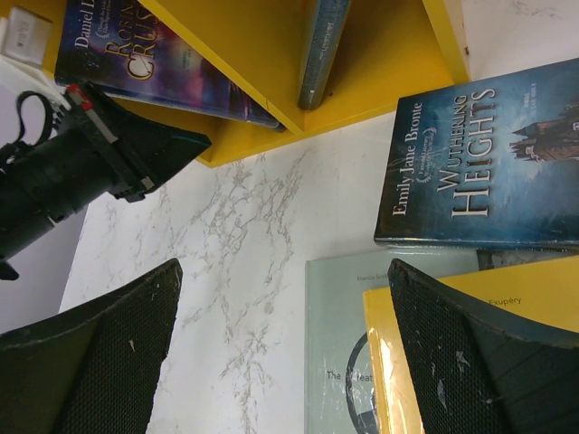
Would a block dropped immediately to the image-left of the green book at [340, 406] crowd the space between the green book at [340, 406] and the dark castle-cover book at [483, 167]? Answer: no
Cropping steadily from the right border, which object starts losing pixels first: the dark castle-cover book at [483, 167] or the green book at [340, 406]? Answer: the dark castle-cover book
